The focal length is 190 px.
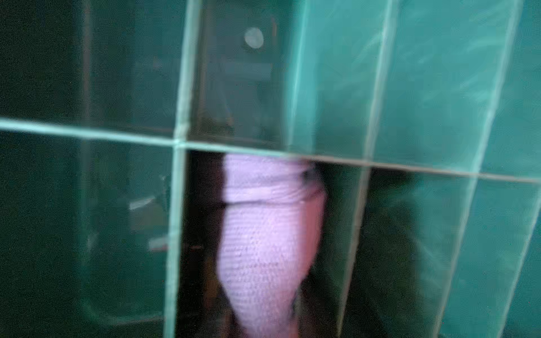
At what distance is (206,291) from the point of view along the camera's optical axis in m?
0.073

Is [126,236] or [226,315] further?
[126,236]

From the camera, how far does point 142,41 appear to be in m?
0.100

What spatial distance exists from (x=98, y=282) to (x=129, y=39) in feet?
0.419

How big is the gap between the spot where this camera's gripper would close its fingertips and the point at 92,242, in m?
0.095

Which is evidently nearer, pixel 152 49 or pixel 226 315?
pixel 226 315

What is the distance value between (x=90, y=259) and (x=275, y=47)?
15.9 centimetres

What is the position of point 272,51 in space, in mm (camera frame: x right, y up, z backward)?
(5, 66, -120)

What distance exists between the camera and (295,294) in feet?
0.226

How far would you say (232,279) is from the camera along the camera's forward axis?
6.8cm

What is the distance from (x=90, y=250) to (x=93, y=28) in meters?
0.109

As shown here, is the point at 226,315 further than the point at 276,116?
No

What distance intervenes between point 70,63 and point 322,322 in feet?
0.491

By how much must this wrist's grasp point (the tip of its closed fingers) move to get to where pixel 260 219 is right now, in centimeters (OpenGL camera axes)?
(0.0, 3.1, 2.4)

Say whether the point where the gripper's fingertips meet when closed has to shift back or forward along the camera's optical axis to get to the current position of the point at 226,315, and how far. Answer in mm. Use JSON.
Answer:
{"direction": "back", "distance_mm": 30}

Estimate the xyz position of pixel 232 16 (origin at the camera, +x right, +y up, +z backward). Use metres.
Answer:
(-0.018, 0.080, -0.111)

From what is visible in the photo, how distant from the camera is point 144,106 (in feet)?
0.343

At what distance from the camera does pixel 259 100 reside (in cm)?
12.2

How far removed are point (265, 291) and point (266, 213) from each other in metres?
0.025

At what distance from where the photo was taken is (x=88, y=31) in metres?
0.093

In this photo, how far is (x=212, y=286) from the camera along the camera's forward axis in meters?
0.074

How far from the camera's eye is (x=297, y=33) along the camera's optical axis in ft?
0.395

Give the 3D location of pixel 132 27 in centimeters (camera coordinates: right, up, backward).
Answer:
(-6.8, 6.5, -9.8)

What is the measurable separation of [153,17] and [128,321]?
0.167 m

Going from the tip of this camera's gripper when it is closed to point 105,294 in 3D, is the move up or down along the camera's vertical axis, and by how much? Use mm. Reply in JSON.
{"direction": "down", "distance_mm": 22}
